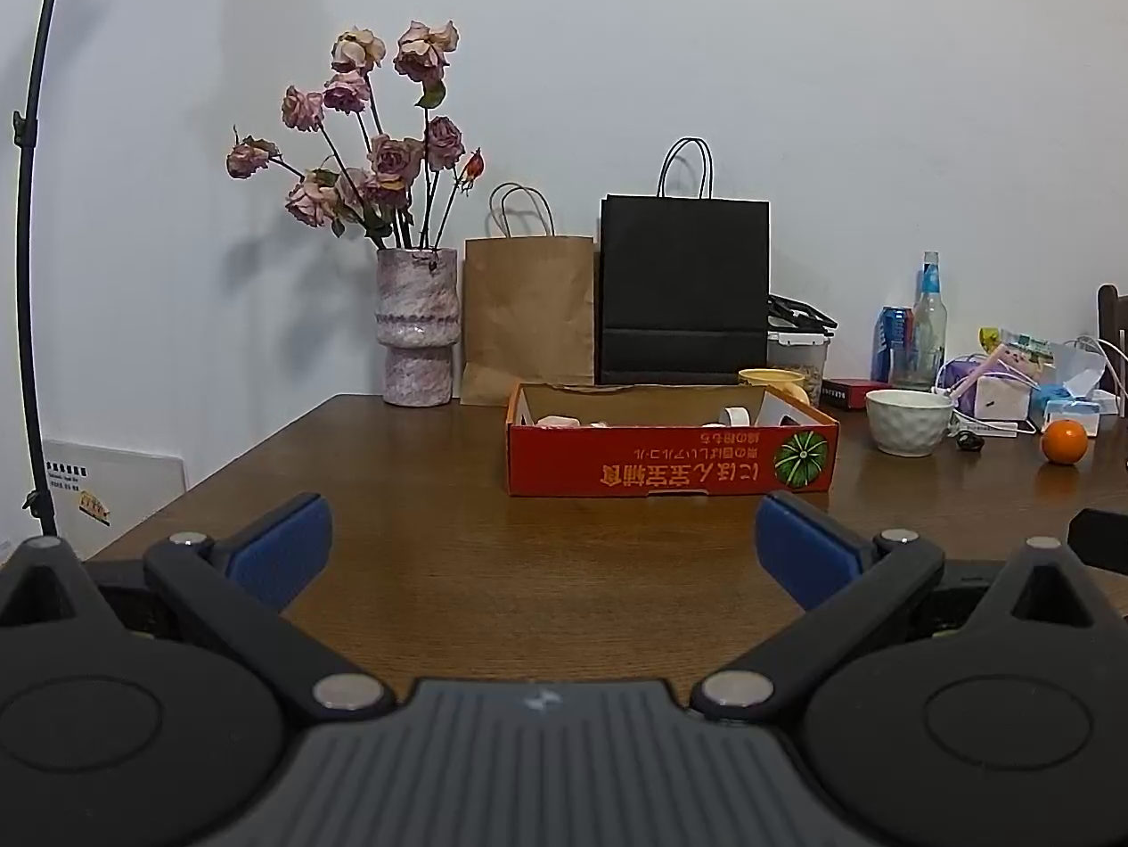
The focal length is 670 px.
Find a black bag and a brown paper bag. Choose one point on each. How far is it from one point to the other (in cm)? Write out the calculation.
Black bag: at (683, 288), depth ≈ 98.0 cm
Brown paper bag: at (529, 309), depth ≈ 103.5 cm
Gap in the image plane ≈ 23.3 cm
Depth gap = 103.5 - 98.0 = 5.5 cm
Distance = √(gap in the image plane² + depth gap²) = √(23.3² + 5.5²) = 23.9 cm
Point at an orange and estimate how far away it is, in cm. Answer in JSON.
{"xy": [1065, 442], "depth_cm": 63.4}
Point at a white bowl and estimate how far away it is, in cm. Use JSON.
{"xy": [908, 421], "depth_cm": 71.6}
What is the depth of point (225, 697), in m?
0.054
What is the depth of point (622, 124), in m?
1.063
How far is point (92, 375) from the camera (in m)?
1.132
